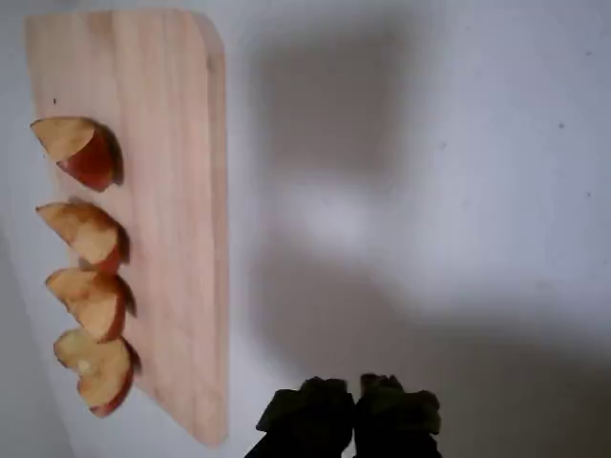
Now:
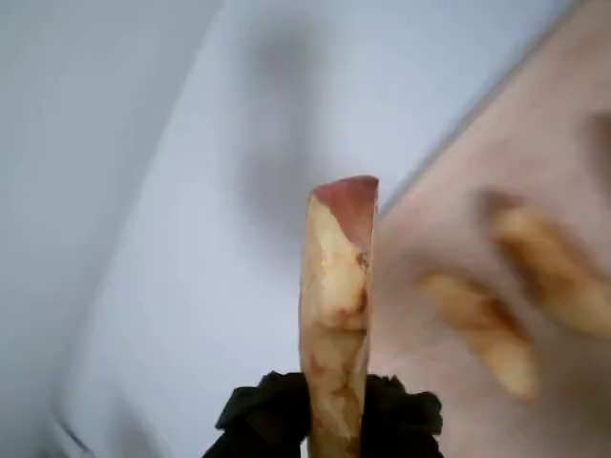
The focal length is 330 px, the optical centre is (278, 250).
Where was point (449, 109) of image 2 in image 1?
[17, 165]
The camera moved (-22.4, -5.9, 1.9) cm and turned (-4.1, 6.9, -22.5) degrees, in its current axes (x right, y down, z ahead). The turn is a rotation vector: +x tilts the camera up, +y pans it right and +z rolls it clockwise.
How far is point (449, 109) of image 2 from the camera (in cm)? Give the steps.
Match in image 1: (17, 165)
Lens distortion: small
With the camera's turn undone = (17, 165) rotated by (4.1, -6.9, 22.5) degrees = (3, 13)
Parallax in x = 3 - 449 = -446 px
Pixels from centre = 3 - 278 = -275 px
Depth = (focal length * move right - pixels from centre * move ahead) / parallax = (330 * (-22.4) - (-275) * 1.9) / (-446) = (-7392 - (-522.5)) / (-446) = -6869.5 / (-446) = 15.4 cm
